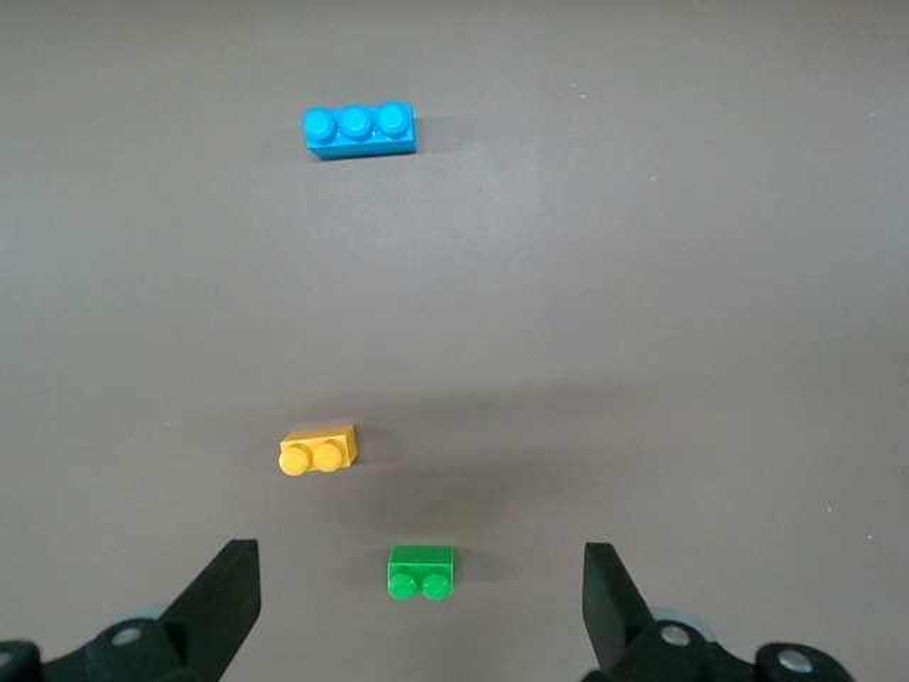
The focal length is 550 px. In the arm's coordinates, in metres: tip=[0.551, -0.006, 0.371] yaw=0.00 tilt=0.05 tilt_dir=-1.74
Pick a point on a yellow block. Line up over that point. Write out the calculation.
Yellow block: at (317, 448)
Going straight down, the gripper lands at: (452, 357)
Error right in the image ≈ -0.123 m
Error up in the image ≈ -0.073 m
Image right, in the arm's axes = (cos(yaw), sin(yaw)) = (cos(0.00), sin(0.00)) = (1.000, 0.000)
Image up, in the arm's axes = (-sin(yaw), cos(yaw)) = (0.000, 1.000)
Move = error right × image right + error up × image up = -0.123 × (1.000, 0.000) + (-0.073) × (0.000, 1.000) = (-0.123, -0.073) m
Target = tip + move = (0.551, -0.006) + (-0.123, -0.073) = (0.428, -0.079) m
Distance to move = √((-0.123)² + (-0.073)²) = 0.143 m
Lined up before moving (within 0.02 m)? 0.143 ≥ 0.02, so no
